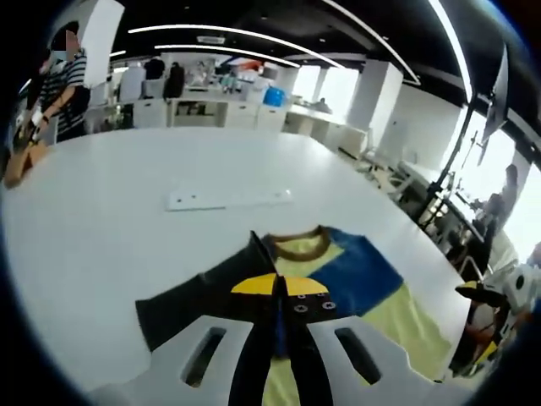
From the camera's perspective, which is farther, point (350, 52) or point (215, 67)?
point (215, 67)

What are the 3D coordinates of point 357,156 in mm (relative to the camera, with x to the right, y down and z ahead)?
(1563, -864, 3252)

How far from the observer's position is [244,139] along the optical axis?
74.4 centimetres

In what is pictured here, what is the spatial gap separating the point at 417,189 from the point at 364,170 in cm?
129.4

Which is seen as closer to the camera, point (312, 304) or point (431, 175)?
point (312, 304)

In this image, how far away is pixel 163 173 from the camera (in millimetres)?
402

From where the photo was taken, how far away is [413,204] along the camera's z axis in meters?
1.913

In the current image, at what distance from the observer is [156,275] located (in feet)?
0.656

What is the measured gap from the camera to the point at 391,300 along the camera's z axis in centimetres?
24.9

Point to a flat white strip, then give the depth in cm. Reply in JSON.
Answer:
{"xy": [228, 198], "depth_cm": 39.0}

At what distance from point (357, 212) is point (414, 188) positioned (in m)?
2.128

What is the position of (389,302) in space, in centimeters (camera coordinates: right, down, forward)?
(20.6, 19.0, 24.5)

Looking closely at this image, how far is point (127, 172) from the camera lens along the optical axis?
0.365 m

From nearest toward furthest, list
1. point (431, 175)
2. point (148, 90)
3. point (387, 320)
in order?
1. point (387, 320)
2. point (148, 90)
3. point (431, 175)

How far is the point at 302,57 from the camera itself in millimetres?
4756

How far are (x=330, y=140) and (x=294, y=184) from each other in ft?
8.757

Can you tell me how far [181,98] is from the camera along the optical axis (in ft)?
5.312

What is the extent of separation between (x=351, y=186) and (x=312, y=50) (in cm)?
592.2
